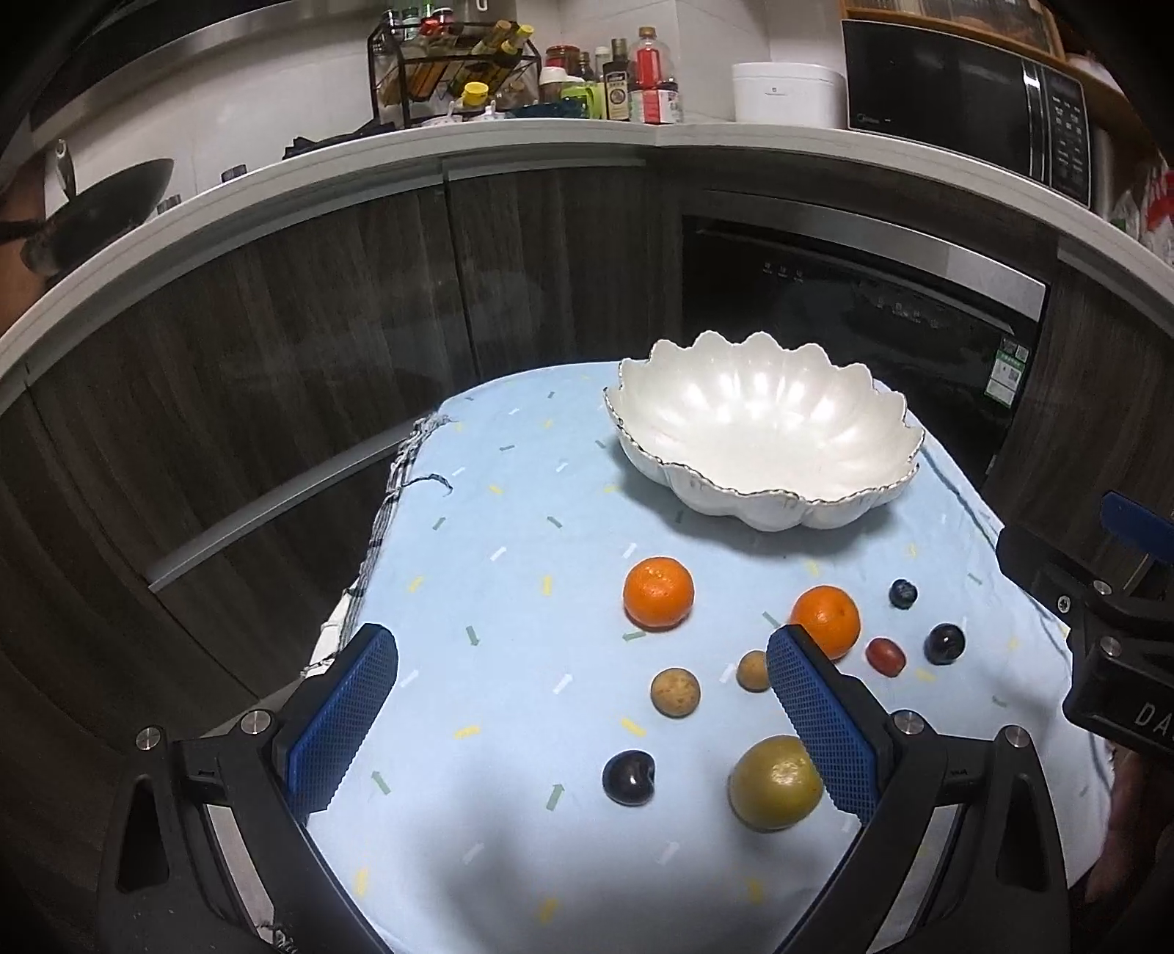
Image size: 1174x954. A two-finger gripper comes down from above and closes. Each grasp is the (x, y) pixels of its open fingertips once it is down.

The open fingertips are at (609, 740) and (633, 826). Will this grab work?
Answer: Yes

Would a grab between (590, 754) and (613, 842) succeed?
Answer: No

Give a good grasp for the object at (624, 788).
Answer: [[582, 776], [675, 782]]

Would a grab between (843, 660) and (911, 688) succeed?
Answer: No

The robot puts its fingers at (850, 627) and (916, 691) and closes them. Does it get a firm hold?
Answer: Yes

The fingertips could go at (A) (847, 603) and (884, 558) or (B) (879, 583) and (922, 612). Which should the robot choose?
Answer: B

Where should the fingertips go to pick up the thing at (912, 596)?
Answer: [[872, 580], [928, 614]]

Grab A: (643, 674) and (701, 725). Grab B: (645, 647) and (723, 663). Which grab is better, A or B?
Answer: A

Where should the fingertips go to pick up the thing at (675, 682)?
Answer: [[632, 688], [715, 704]]

